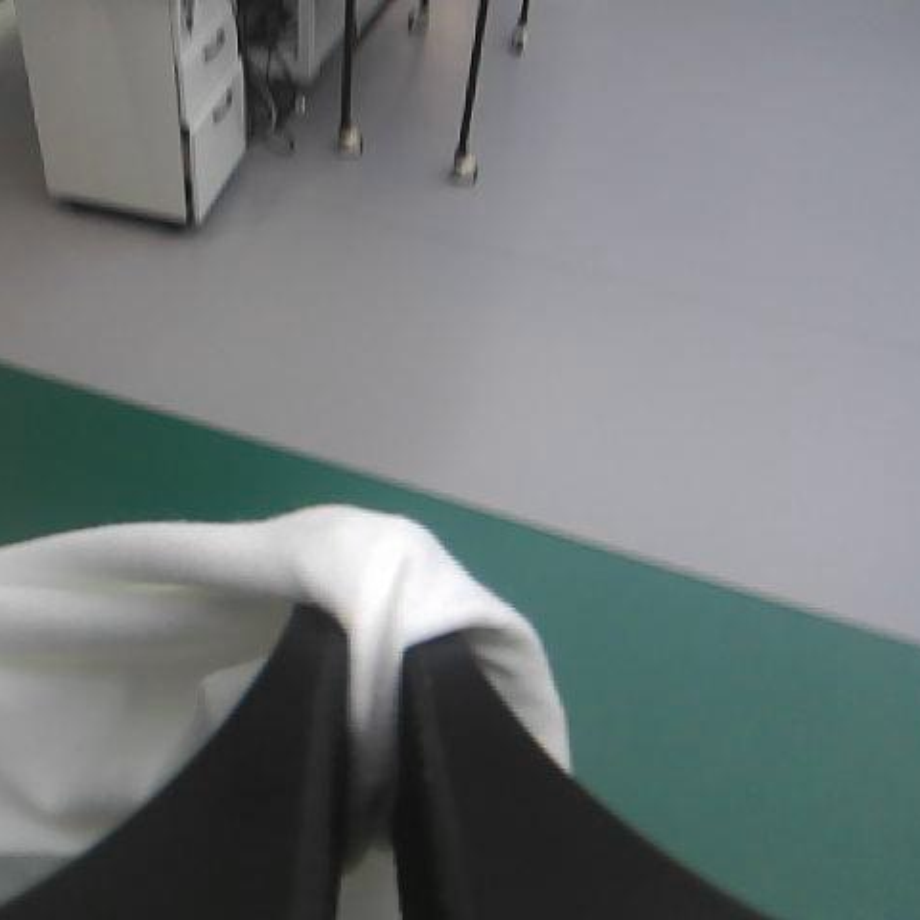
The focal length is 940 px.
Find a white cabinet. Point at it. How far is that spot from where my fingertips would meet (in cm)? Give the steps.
Where the fingertips would meet: at (370, 664), depth ~ 12.2 cm
White cabinet: at (131, 96), depth ~ 220.8 cm
Forward = object depth - fingertip depth = 220.8 - 12.2 = 208.6 cm
Right of the fingertips ~ -53.2 cm
Down from the fingertips ~ -77.2 cm
Distance = sqrt(forward**2 + right**2 + down**2) = sqrt(208.6**2 + (-53.2)**2 + (-77.2)**2) = 228.7 cm
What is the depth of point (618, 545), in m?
1.73
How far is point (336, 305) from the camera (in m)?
2.22
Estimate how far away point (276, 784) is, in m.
0.08
